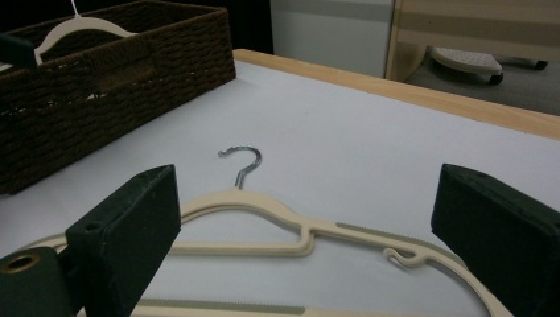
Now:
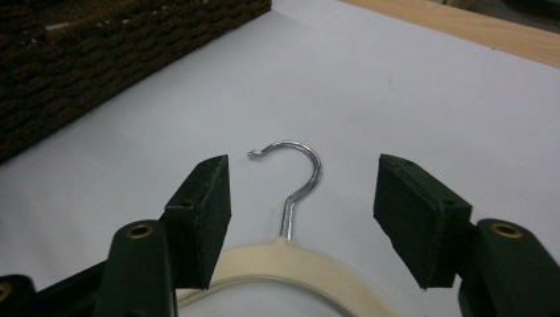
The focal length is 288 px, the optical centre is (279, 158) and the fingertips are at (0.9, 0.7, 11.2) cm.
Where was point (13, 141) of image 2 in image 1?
[68, 156]
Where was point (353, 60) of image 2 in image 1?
[285, 103]
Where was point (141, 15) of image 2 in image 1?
[153, 81]
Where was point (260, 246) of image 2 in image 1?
[224, 191]
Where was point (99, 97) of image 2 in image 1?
[123, 130]
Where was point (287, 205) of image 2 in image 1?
[240, 174]
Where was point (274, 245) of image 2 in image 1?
[231, 190]
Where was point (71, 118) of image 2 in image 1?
[104, 142]
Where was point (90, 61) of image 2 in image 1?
[120, 107]
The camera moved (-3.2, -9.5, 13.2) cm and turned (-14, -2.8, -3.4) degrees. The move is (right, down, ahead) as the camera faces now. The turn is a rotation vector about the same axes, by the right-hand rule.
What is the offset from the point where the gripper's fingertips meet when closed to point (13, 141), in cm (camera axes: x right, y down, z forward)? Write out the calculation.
In image 1: (68, 156)
Lens distortion: small
With the camera's turn undone = (68, 156) rotated by (14, 2.8, 3.4) degrees = (84, 73)
Disparity in x = 84 - 13 = 71 px
Pixels from centre = 84 - 279 = -195 px
Depth = (focal length × move right - pixels from centre × move ahead) / disparity = (288 × (-3.2) - (-195) × 13.2) / 71 = (-921.6 - (-2574)) / 71 = 1652.4 / 71 = 23.3 cm
Right of the camera ≈ -21.7 cm
Down from the camera ≈ -1.3 cm
Offset = (right, down, depth) - fingertips = (-21.7, -1.3, 23.3) - (0.9, 0.7, 11.2) = (-22.6, -2.0, 12.1) cm
Between the fingers? no
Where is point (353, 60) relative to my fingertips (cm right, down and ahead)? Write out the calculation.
In image 1: (285, 103)
Lens distortion: small
With the camera's turn undone = (285, 103) rotated by (14, 2.8, 3.4) degrees = (306, 26)
Disparity in x = 306 - 353 = -47 px
Pixels from centre = 306 - 279 = 27 px
Depth = (focal length × move right - pixels from centre × move ahead) / disparity = (288 × (-3.2) - 27 × 13.2) / (-47) = (-921.6 - 356.4) / (-47) = -1278 / (-47) = 27.2 cm
Right of the camera = (x - centre x) × depth / focal length = (353 - 279) × 27.2 / 288 = 7.0 cm
Down from the camera = (y - centre y) × depth / focal length = (60 - 158) × 27.2 / 288 = -9.3 cm
Offset = (right, down, depth) - fingertips = (7.0, -9.3, 27.2) - (0.9, 0.7, 11.2) = (6.1, -10.0, 16.0) cm
Between the fingers? no
